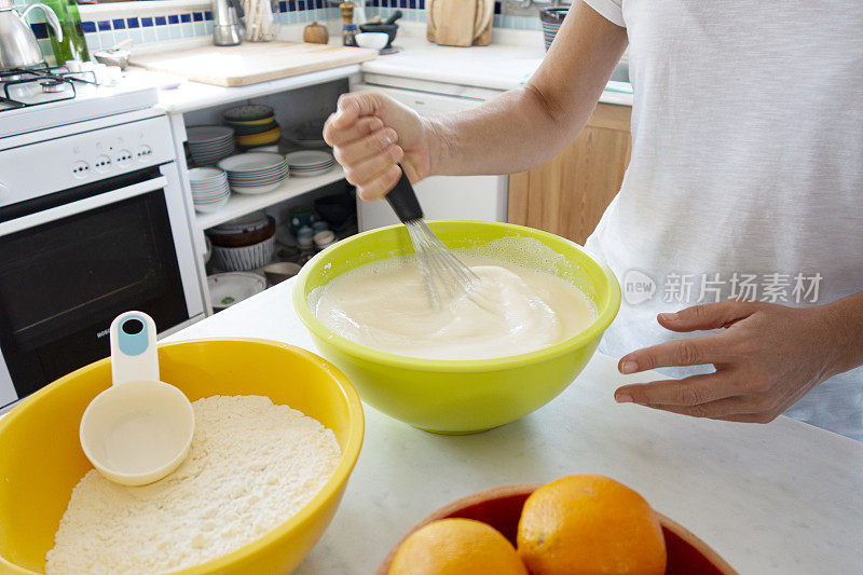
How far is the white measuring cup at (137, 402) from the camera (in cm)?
54.5
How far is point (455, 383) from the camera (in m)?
0.534
